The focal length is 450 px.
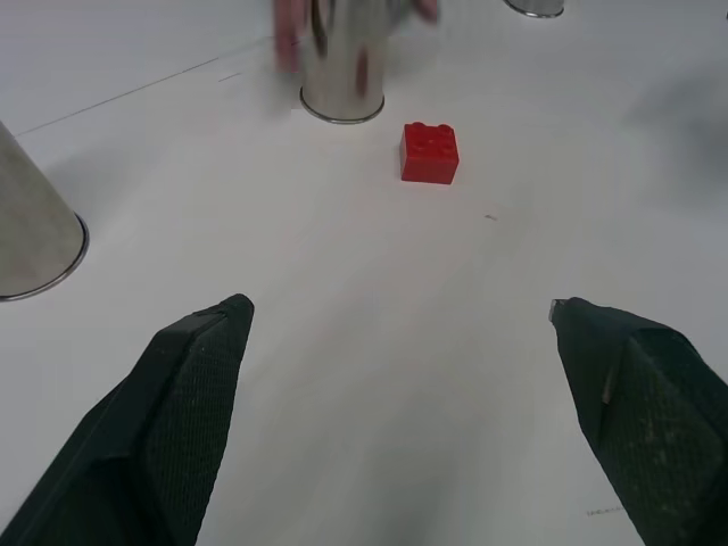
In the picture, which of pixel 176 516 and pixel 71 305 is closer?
pixel 176 516

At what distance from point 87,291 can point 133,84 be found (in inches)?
6.50

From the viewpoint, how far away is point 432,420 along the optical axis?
0.191 metres

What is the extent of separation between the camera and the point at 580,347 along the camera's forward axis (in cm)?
8.7

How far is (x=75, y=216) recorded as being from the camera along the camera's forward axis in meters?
0.232

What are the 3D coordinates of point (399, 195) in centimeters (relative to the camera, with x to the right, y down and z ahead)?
(2.1, -4.8, 27.0)

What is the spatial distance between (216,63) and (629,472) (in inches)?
13.75

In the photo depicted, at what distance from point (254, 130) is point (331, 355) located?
165mm

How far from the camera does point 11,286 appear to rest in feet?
0.679

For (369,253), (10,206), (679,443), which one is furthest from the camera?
(369,253)

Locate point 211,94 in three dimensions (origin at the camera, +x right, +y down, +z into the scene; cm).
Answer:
(-10.5, -12.3, 30.5)

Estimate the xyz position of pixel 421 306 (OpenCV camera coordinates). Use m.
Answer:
(0.029, 0.016, 0.225)

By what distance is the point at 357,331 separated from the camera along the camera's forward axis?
214 millimetres

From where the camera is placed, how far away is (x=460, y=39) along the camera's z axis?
0.375 m

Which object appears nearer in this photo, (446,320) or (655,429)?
(655,429)

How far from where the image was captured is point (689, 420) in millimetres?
60

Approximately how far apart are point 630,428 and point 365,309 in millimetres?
156

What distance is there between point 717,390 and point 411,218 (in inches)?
8.08

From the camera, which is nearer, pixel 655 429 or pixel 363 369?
pixel 655 429

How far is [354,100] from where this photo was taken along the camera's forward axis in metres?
0.294

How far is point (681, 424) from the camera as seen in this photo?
61mm

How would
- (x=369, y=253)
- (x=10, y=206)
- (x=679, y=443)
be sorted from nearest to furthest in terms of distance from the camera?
(x=679, y=443) < (x=10, y=206) < (x=369, y=253)
